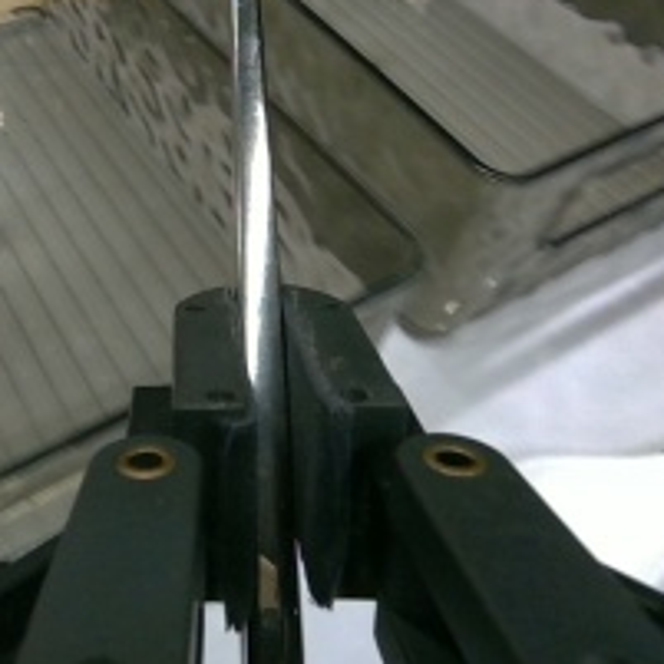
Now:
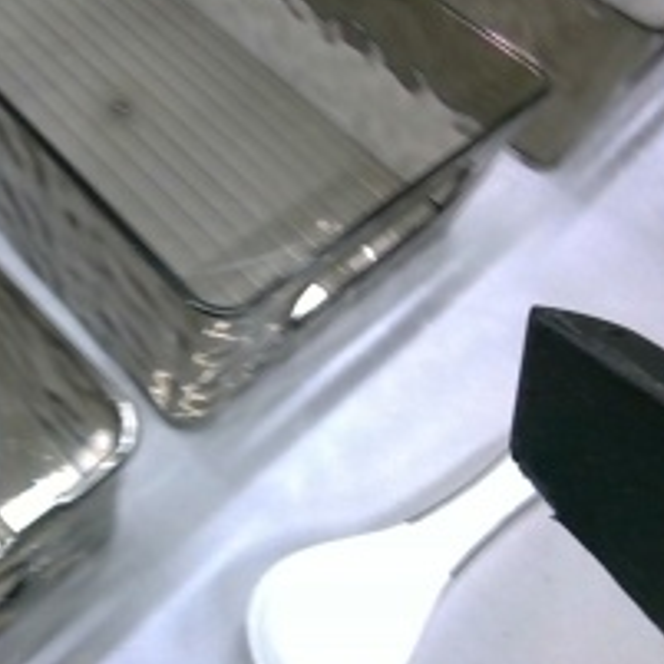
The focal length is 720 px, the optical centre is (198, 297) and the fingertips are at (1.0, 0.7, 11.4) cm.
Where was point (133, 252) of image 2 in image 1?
[417, 126]
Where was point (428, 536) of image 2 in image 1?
out of view
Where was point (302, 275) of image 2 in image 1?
[583, 164]
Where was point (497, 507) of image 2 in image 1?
out of view
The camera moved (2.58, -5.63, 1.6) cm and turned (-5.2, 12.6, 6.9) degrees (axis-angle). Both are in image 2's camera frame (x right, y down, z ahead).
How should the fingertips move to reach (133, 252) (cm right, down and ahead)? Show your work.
Match in image 1: (417, 126)
Lens distortion: small
Corrected for the turn = (417, 126) rotated by (5.2, -12.6, -6.9) degrees = (231, 48)
Disparity in y = 48 - 252 = -204 px
Pixels from centre = 48 - 297 = -249 px
Depth = (focal length × move down - pixels from centre × move ahead) / disparity = (720 × (-5.63) - (-249) × 1.6) / (-204) = (-4053.6 - (-398.4)) / (-204) = -3655.2 / (-204) = 17.9 cm
Right of the camera = (x - centre x) × depth / focal length = (133 - 198) × 17.9 / 720 = -1.6 cm
Down from the camera = (y - centre y) × depth / focal length = (252 - 297) × 17.9 / 720 = -1.1 cm
From the fingertips = (right, down, depth) - fingertips = (-1.6, -1.1, 17.9) - (1.0, 0.7, 11.4) = (-2.6, -1.8, 6.5) cm
Between the fingers? no
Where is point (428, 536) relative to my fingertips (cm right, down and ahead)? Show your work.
Match in image 1: out of view, so can't triangulate
Depth by eye ≈ 21.4 cm
Right of the camera = (x - centre x) × depth / focal length = (428 - 198) × 21.4 / 720 = 6.8 cm
Down from the camera = (y - centre y) × depth / focal length = (536 - 297) × 21.4 / 720 = 7.1 cm
From the fingertips = (right, down, depth) - fingertips = (6.8, 7.1, 21.4) - (1.0, 0.7, 11.4) = (5.8, 6.4, 10.0) cm
Between the fingers? no
